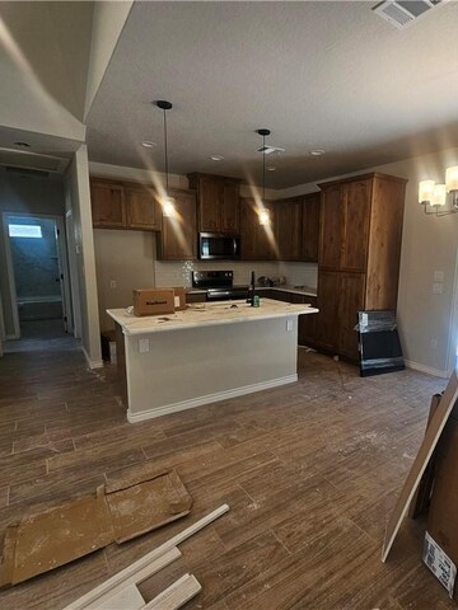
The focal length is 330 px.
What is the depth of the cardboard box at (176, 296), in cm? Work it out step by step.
Edge pixels: (159, 289), (186, 289)
Real size ≈ 26.7 cm
Size in pixels = 186 − 159 = 27 px
Distance = focal length × real size / size in pixels = 330 × 26.7 / 27 = 326.3 cm
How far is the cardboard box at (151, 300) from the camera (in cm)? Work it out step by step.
Edge pixels: (132, 305), (174, 302)
Real size ≈ 39.1 cm
Size in pixels = √((174 − 132)² + (305 − 302)²) = 42 px
Distance = focal length × real size / size in pixels = 330 × 39.1 / 42 = 307.2 cm
